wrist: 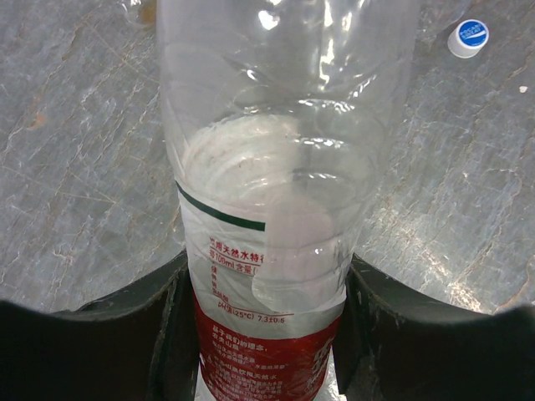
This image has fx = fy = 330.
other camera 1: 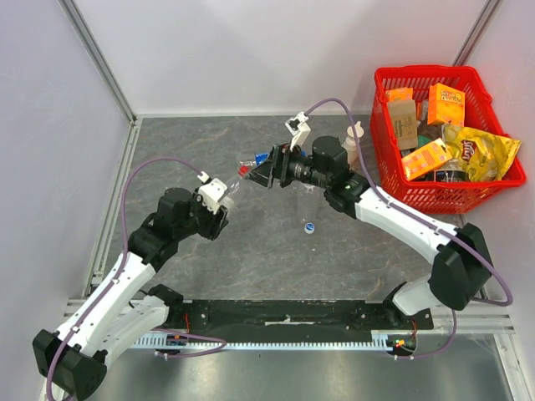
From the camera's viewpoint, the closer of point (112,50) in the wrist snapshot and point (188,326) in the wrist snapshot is point (188,326) in the wrist snapshot.
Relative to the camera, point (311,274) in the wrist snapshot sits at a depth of 7.7 cm.
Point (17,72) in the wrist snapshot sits 33.5 cm from the camera.
